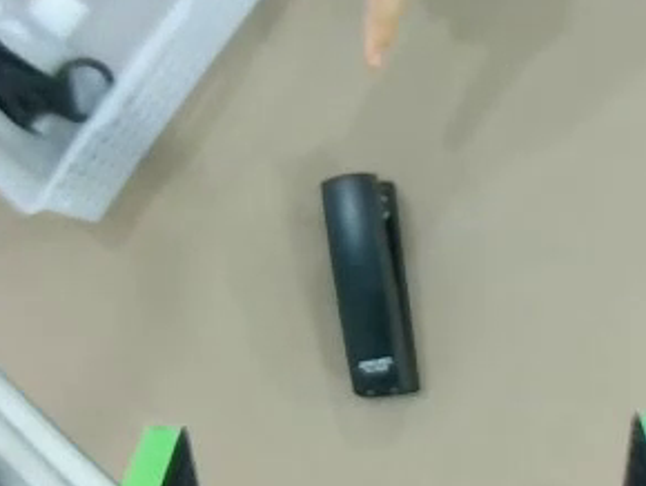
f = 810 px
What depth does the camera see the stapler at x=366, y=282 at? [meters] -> 0.405 meters.
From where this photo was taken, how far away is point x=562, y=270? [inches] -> 16.6 inches.
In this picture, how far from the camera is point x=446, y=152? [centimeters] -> 45.5 centimeters.
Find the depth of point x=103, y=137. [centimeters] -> 45.2 centimeters.
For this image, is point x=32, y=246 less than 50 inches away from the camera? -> Yes.
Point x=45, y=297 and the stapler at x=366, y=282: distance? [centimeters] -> 22.8 centimeters.
